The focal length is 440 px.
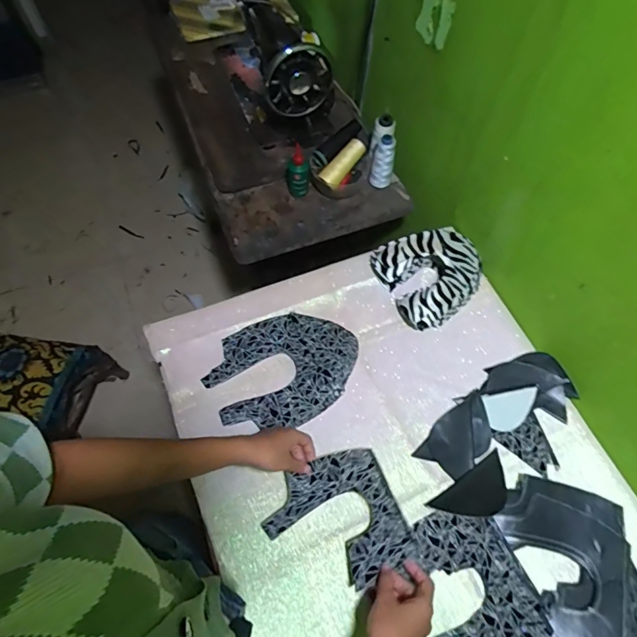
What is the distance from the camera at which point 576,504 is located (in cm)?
62.1

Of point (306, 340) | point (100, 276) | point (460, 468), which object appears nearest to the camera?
point (460, 468)

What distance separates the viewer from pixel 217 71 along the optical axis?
3.598ft

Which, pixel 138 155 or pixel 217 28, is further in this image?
pixel 138 155

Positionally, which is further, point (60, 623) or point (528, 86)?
point (528, 86)

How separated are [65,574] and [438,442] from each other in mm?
561

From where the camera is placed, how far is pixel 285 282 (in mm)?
822

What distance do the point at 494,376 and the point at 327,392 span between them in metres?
0.283

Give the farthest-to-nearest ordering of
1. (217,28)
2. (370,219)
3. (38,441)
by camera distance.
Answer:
(217,28) > (370,219) > (38,441)

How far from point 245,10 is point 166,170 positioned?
1149mm

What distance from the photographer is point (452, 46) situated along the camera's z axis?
0.756 metres

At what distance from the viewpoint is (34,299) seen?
1701 mm

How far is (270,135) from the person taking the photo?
98.3 centimetres

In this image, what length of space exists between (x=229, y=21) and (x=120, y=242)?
3.255 ft

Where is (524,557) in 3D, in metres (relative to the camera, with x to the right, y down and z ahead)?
(0.288, 0.334, 0.615)

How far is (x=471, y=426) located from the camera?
702 mm

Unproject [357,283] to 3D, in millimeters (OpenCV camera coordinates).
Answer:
(72, -66, 824)

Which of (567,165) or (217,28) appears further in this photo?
(217,28)

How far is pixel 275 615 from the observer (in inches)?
23.03

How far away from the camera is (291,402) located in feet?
2.320

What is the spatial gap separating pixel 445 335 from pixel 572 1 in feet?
1.593

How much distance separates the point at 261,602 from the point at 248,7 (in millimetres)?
1117

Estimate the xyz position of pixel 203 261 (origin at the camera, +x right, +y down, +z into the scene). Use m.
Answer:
(-0.469, -0.232, 1.801)
